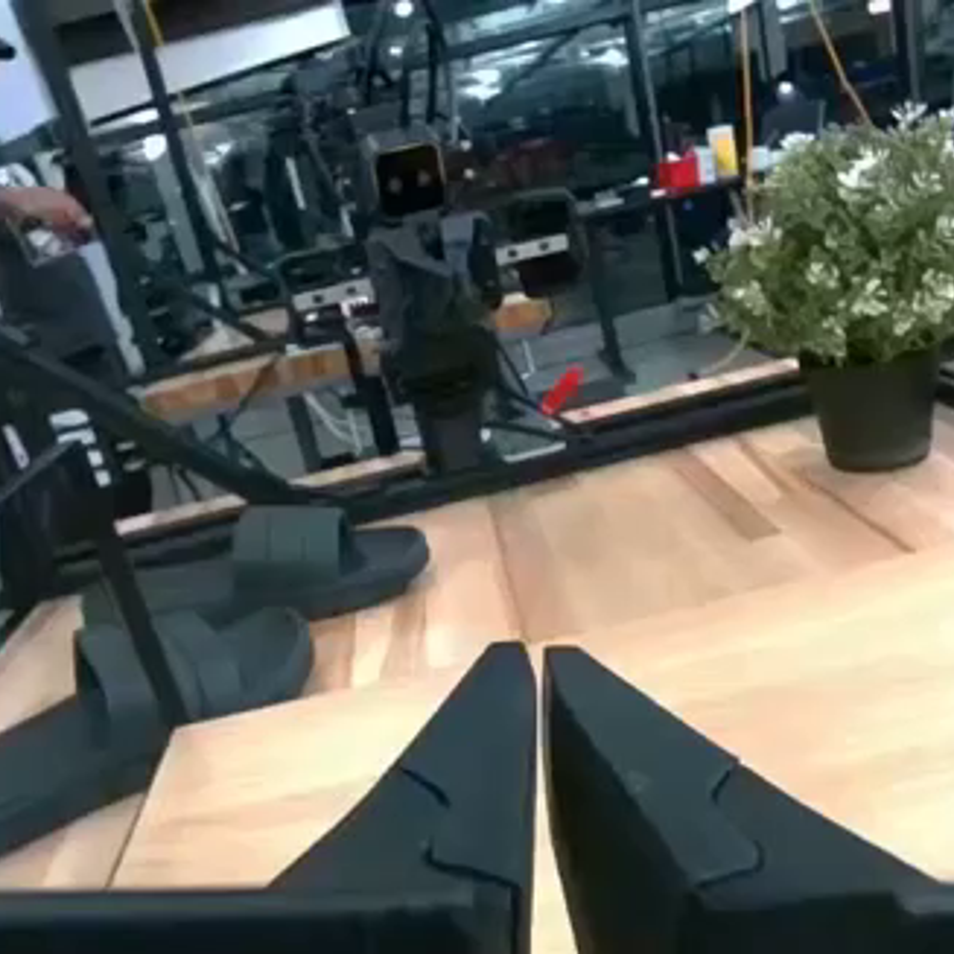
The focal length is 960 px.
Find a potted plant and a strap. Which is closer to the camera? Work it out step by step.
Potted plant: pixel (876, 249), depth ≈ 55.1 cm
Strap: pixel (287, 538), depth ≈ 63.2 cm
Depths: 55.1 < 63.2
Closer: potted plant
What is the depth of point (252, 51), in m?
4.86
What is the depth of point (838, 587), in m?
0.41
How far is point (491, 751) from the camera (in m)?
0.08
